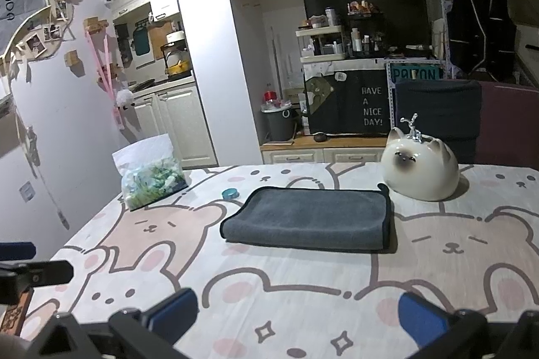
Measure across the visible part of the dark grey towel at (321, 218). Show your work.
True size ≈ 30.3 cm
Endpoints: (224, 220), (391, 218)
Apparent size = √((391 - 224)² + (220 - 218)²) = 167 px
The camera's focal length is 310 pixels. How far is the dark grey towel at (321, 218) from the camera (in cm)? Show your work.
Depth = focal length × true size / apparent size = 310 × 30.3 / 167 = 56.2 cm
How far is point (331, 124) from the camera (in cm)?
228.7
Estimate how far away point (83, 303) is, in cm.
47.2
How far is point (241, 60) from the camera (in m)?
2.054
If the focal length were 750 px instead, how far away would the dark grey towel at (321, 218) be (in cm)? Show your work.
Depth = focal length × true size / apparent size = 750 × 30.3 / 167 = 136.1 cm
